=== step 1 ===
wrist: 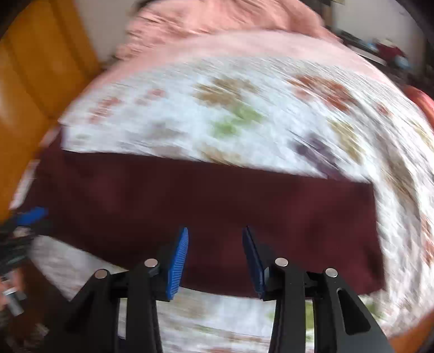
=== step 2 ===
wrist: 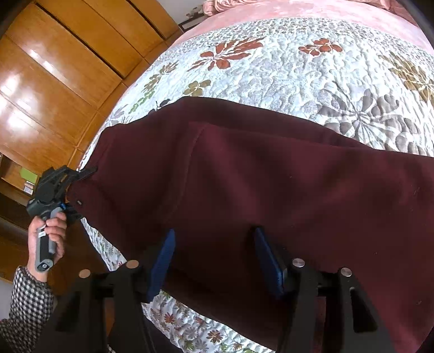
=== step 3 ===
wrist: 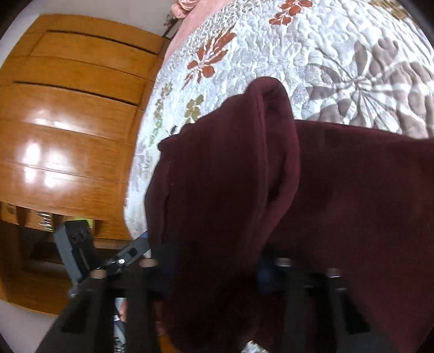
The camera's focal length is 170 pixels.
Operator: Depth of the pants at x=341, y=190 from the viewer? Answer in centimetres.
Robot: 8.7
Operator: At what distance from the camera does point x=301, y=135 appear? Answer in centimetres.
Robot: 11.0
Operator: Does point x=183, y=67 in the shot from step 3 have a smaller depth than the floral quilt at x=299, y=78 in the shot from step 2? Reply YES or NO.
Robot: NO
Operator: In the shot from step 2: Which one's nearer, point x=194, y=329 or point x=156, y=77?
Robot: point x=194, y=329
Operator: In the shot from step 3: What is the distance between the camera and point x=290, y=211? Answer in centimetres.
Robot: 10.5
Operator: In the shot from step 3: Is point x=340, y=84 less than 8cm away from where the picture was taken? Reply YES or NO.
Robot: NO
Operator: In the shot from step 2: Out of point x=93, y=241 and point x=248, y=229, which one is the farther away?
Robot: point x=93, y=241
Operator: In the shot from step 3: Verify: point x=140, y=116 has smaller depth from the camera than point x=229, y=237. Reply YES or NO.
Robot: NO
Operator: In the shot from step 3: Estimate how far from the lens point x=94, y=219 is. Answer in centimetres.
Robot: 134.1
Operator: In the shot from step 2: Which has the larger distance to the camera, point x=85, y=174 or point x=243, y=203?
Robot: point x=85, y=174
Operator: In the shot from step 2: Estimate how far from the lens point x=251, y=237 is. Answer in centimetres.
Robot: 11.6
